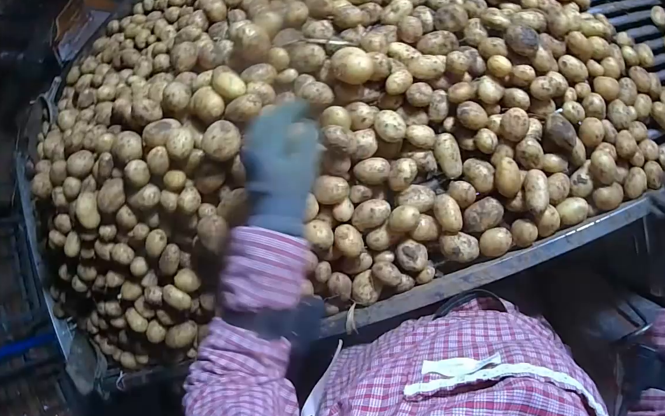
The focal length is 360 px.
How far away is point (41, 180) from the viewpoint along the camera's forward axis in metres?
0.532

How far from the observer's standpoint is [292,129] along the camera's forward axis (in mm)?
408

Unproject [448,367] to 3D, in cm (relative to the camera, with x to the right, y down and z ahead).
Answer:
(9.6, 11.9, 25.3)

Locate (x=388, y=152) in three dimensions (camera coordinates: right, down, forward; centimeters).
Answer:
(9.1, -9.0, 56.7)

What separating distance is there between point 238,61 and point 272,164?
0.273 metres

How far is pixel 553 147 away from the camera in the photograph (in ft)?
1.606

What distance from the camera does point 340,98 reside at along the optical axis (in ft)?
1.817

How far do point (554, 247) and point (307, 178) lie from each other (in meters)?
0.390

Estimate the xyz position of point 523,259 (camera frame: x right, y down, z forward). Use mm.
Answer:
(295, 63, 490)

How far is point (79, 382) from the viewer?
0.832 meters

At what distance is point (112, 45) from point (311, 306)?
0.852 m

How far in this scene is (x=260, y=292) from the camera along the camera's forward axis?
0.365 m

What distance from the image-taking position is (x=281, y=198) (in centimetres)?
40.2

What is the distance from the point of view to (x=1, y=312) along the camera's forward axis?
3010 mm

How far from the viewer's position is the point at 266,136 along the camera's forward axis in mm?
408
